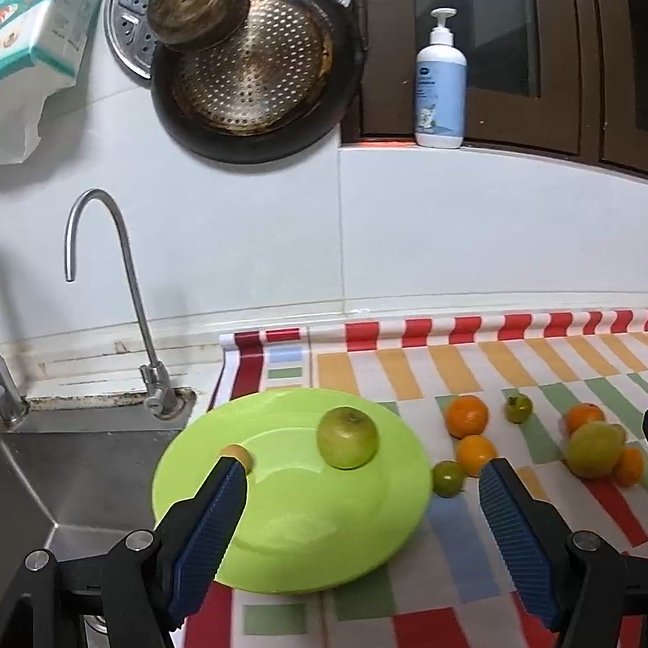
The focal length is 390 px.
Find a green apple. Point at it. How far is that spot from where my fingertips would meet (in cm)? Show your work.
Where the fingertips would meet: at (361, 463), depth ≈ 13.1 cm
Green apple: at (347, 435), depth ≈ 29.2 cm
Forward = object depth − fingertip depth = 29.2 − 13.1 = 16.1 cm
Right of the fingertips ≈ -1.1 cm
Down from the fingertips ≈ 2.1 cm
Distance = √(forward² + right² + down²) = √(16.1² + (-1.1)² + 2.1²) = 16.3 cm
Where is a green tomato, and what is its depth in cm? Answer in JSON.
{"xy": [517, 407], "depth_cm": 35.4}
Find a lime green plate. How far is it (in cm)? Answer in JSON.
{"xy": [316, 524], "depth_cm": 26.2}
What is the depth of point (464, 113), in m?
0.39
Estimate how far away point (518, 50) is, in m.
0.39
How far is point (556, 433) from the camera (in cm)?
34.6
